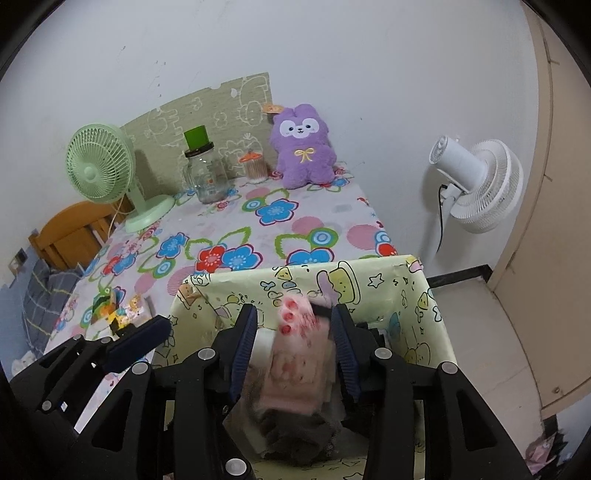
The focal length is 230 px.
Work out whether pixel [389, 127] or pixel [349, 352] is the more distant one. Pixel [389, 127].
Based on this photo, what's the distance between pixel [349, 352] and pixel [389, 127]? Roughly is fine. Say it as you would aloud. Sixty-four centimetres.
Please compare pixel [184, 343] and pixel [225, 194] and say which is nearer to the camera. Pixel [184, 343].
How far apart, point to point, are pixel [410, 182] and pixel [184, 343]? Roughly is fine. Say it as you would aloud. Seventy-three centimetres.
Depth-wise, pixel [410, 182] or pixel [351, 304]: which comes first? Pixel [351, 304].
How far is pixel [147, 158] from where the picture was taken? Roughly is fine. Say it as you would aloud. Fifty-five centimetres.
